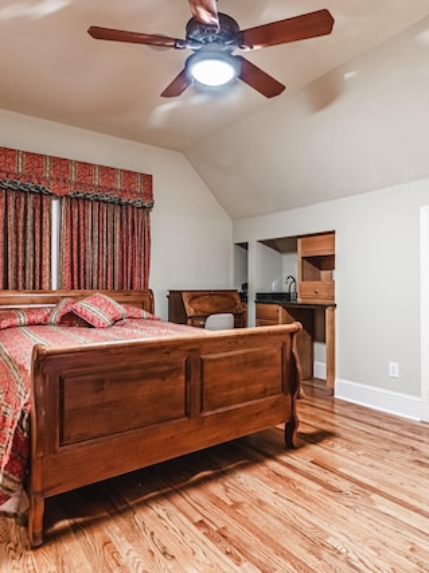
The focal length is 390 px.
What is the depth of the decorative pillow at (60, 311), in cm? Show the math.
Edge pixels: (71, 297), (49, 324)
Real span: about 30.8 cm
Span in pixels = sqrt((71 - 49)^2 + (324 - 297)^2) = 35 px
Distance from the camera = focal length * real span / span in pixels = 390 * 30.8 / 35 = 343.2 cm
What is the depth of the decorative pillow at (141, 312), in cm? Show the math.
Edge pixels: (126, 317), (162, 318)
Real span: about 37.1 cm
Span in pixels = sqrt((162 - 126)^2 + (318 - 317)^2) = 36 px
Distance from the camera = focal length * real span / span in pixels = 390 * 37.1 / 36 = 401.9 cm
